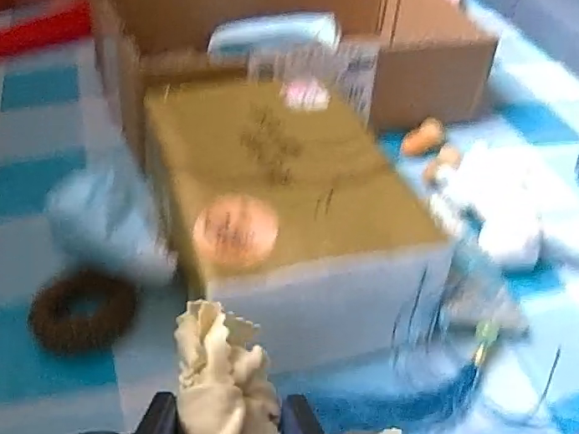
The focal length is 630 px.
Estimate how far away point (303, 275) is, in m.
0.209
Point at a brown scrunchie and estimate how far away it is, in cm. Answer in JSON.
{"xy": [60, 327], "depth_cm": 25.0}
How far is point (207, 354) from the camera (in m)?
0.149
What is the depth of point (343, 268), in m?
0.212
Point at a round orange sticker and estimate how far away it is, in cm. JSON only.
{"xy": [237, 229], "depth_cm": 22.0}
